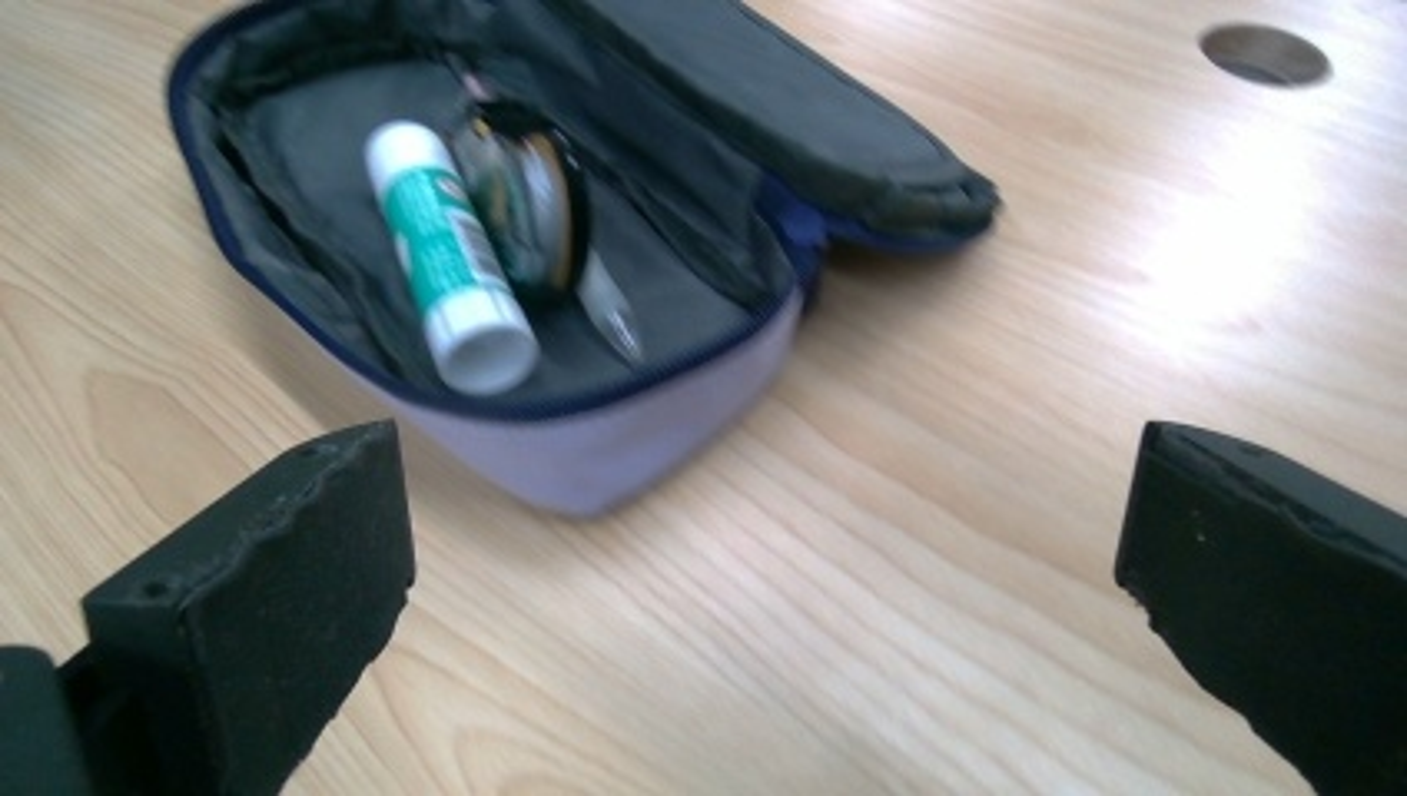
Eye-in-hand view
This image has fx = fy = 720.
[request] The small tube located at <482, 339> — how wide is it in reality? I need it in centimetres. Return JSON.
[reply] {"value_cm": 2.4}
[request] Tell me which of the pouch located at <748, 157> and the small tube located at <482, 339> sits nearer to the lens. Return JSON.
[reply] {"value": "small tube"}
